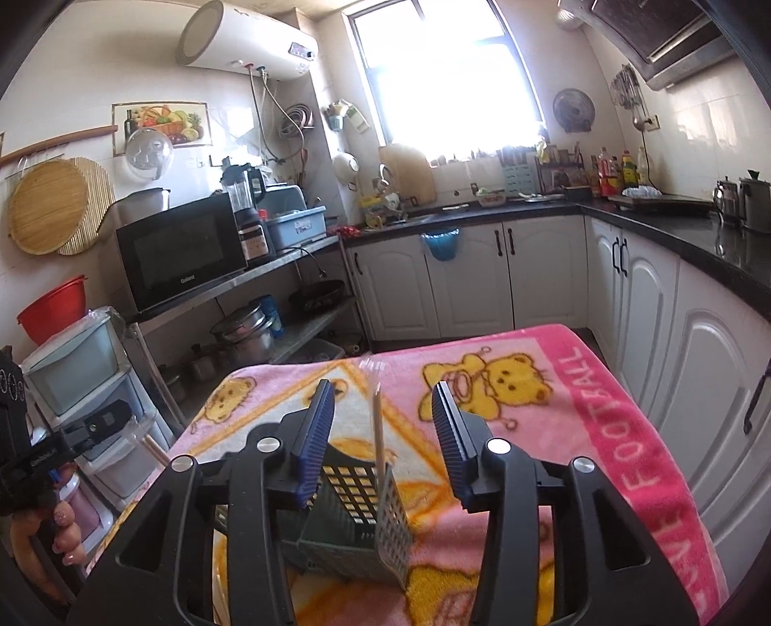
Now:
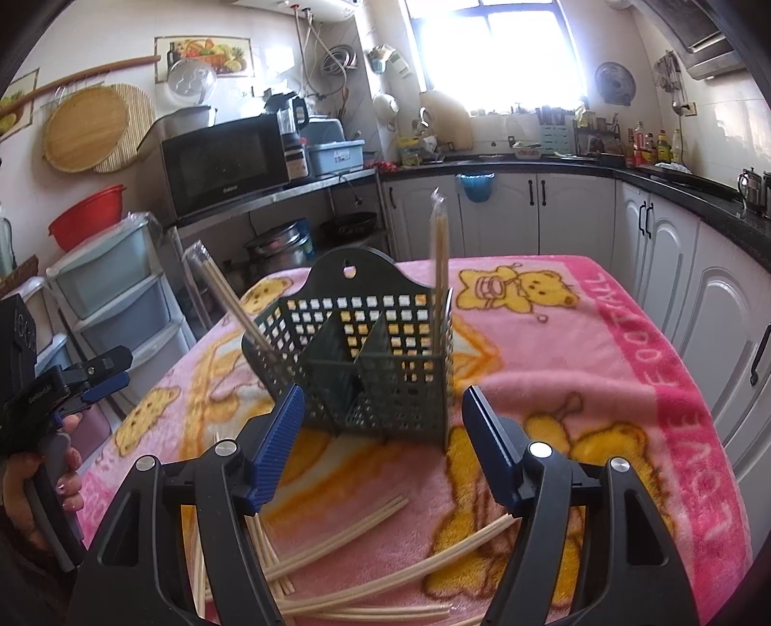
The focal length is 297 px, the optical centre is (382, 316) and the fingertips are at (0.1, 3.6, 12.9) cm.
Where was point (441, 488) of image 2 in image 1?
[401, 624]
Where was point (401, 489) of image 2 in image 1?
[364, 625]
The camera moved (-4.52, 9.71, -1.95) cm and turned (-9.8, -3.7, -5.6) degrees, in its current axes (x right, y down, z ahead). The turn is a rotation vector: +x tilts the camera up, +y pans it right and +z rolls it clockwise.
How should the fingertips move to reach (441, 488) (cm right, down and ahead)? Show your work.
In image 1: (401, 624)
Lens distortion: too large to triangulate
Depth ≈ 20.5 cm
Right of the camera ≈ 4.7 cm
Down from the camera ≈ 13.7 cm
From the fingertips = (right, down, depth) − fingertips = (4.7, 13.7, 20.5) − (0.1, 3.6, 12.9) = (4.6, 10.1, 7.6) cm
Between the fingers? no
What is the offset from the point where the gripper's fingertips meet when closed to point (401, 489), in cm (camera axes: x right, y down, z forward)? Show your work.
In image 1: (364, 625)
Lens distortion: too large to triangulate
Depth ≈ 21.1 cm
Right of the camera ≈ 1.6 cm
Down from the camera ≈ 14.1 cm
From the fingertips = (right, down, depth) − fingertips = (1.6, 14.1, 21.1) − (0.1, 3.6, 12.9) = (1.5, 10.5, 8.2) cm
Between the fingers? no
